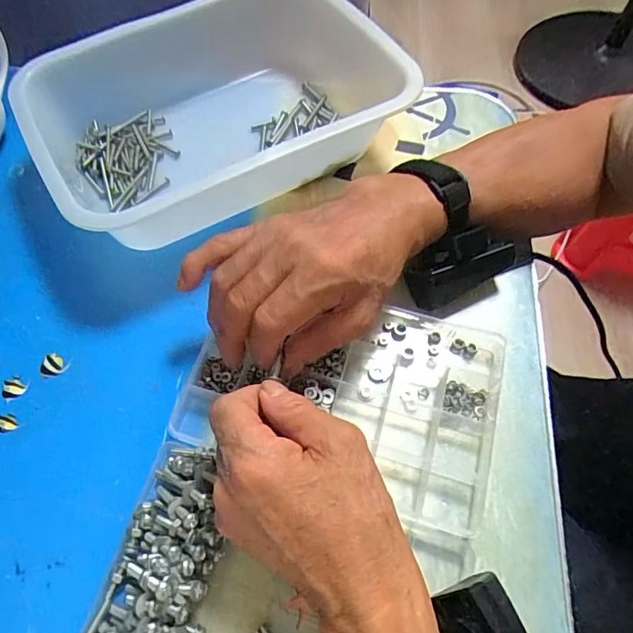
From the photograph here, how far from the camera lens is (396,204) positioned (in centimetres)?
32.4

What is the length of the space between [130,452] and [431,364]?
20.7 cm

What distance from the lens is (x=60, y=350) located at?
33.6 centimetres

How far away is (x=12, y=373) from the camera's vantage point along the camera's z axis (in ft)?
1.07

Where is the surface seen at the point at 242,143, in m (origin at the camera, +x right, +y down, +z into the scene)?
(-0.069, -0.156, 0.449)

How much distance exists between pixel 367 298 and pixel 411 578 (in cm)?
14.9

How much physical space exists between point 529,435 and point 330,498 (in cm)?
16.4

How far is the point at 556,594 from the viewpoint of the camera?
0.28 meters

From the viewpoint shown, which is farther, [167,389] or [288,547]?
[167,389]

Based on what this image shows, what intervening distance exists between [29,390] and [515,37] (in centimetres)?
162.9

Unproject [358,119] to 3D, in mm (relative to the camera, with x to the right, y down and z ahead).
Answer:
(27, -139, 365)

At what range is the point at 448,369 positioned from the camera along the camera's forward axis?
34.0 cm

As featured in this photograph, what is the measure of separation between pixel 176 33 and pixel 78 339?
30.0 cm

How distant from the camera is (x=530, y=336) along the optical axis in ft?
1.19

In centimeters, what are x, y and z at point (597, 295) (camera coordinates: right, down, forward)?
(50.1, -3.5, 96.7)

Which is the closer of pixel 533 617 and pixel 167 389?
pixel 533 617

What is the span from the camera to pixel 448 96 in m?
0.49

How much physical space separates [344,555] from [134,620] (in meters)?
0.12

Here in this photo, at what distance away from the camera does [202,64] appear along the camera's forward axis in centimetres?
50.5

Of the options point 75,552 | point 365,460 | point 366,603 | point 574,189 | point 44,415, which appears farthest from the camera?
point 574,189

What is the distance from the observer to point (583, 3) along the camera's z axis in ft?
5.13

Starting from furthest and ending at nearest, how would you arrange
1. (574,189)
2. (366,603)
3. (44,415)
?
(574,189), (44,415), (366,603)

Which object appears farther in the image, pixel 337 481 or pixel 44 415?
pixel 44 415
